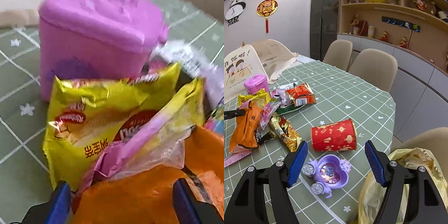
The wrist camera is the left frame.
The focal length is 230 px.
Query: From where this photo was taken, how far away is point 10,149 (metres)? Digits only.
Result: 0.157
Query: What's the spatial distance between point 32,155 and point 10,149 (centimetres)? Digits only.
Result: 1.8
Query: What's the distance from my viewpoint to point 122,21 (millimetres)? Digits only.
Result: 130
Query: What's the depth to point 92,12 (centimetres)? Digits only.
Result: 12.8
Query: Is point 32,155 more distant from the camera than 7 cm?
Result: yep
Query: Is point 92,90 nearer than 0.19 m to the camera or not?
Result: yep
